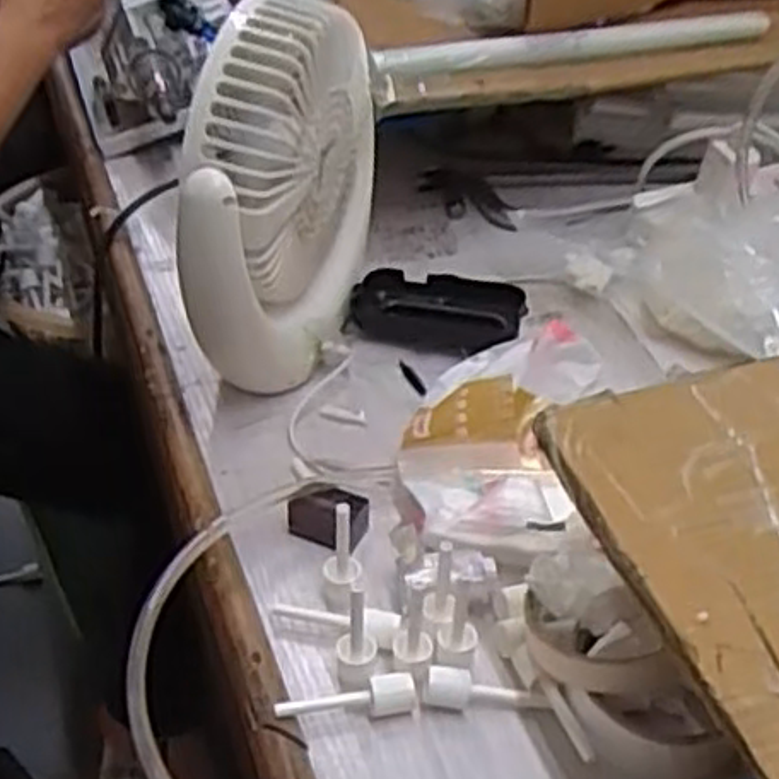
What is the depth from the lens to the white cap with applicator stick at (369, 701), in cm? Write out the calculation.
Opposite edges: (274, 709), (416, 691)
Real size parallel to the image plane ≈ 6.7 cm
Size in pixels = √((416 - 274)² + (709 - 691)²) = 143 px
Focal length ≈ 1090 px
Distance = focal length × real size / size in pixels = 1090 × 6.7 / 143 = 51.1 cm
